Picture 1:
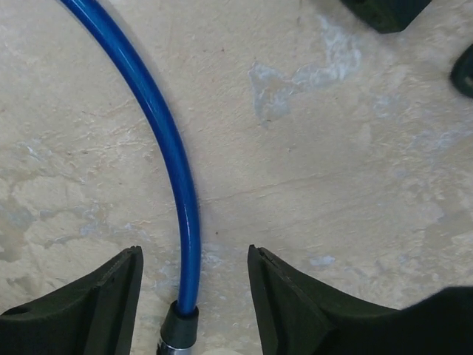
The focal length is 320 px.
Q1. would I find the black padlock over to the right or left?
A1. right

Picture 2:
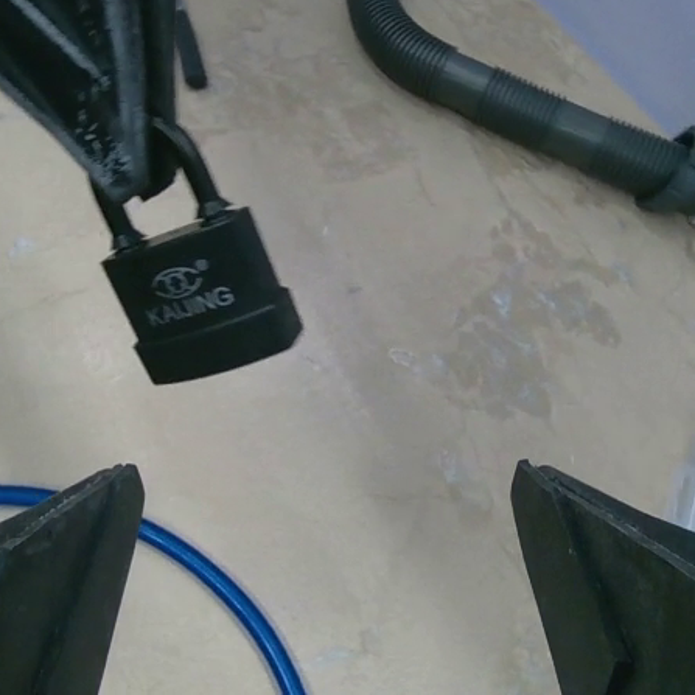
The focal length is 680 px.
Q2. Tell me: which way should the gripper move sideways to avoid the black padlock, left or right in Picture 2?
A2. right

